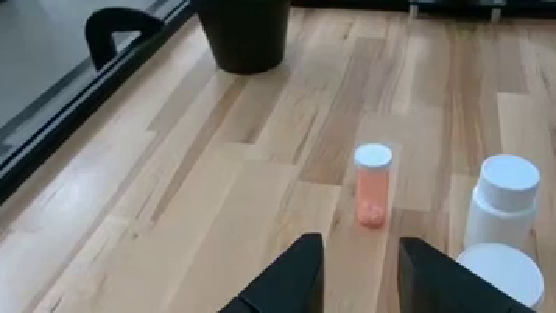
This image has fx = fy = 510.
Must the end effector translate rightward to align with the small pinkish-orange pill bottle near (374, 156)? Yes.
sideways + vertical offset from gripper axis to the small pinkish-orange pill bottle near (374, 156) 0.025 m right / 0.051 m down.
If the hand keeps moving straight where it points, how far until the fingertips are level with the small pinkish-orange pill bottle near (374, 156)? 0.235 m.
